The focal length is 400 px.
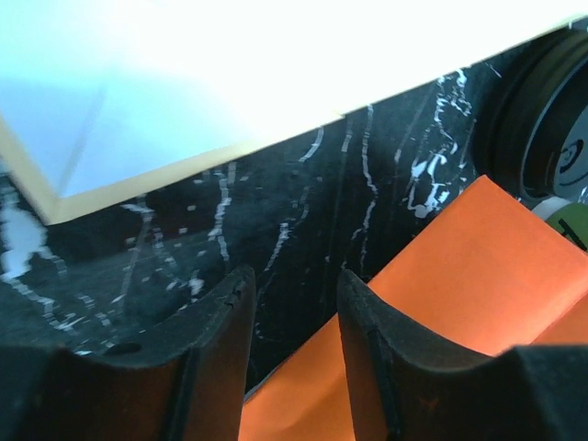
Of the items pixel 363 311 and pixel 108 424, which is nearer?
pixel 108 424

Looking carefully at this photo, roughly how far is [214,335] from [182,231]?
0.280 ft

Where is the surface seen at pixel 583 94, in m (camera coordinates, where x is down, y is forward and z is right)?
(-0.058, 0.177, 0.132)

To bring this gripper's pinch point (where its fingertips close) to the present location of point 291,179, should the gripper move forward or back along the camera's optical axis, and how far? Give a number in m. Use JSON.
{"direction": "forward", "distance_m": 0.021}

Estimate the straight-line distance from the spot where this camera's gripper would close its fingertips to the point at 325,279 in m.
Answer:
0.073

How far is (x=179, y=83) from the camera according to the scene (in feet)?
0.401

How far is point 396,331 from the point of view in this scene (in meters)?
0.083

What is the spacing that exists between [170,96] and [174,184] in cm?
3.5

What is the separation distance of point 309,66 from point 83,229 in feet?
0.319

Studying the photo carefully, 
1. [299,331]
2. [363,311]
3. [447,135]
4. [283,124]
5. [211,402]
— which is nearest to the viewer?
[211,402]

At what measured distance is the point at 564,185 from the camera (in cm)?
20.7

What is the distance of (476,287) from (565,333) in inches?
1.26

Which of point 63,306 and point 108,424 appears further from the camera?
point 63,306

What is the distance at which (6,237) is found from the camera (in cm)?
12.9

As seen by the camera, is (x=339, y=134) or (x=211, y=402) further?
(x=339, y=134)

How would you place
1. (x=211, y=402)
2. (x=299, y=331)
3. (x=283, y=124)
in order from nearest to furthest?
(x=211, y=402) < (x=283, y=124) < (x=299, y=331)

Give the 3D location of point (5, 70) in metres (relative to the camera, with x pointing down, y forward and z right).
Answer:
(-0.039, 0.103, -0.075)

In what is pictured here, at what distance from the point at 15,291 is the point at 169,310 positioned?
5.9 cm

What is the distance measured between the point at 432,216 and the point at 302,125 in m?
0.120

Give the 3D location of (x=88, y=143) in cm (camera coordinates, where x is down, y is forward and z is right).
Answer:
(-2.3, 12.1, -6.2)

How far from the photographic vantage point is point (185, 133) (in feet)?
0.430

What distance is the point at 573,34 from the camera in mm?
187

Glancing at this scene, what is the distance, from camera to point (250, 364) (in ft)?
0.741

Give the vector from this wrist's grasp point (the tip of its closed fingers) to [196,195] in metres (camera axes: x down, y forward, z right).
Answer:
(-0.029, 0.004, -0.038)

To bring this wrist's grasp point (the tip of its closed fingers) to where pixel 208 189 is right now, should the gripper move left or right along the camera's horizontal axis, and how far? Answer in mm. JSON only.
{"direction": "left", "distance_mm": 33}

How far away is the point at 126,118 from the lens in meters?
0.121

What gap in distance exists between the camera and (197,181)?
15.1cm
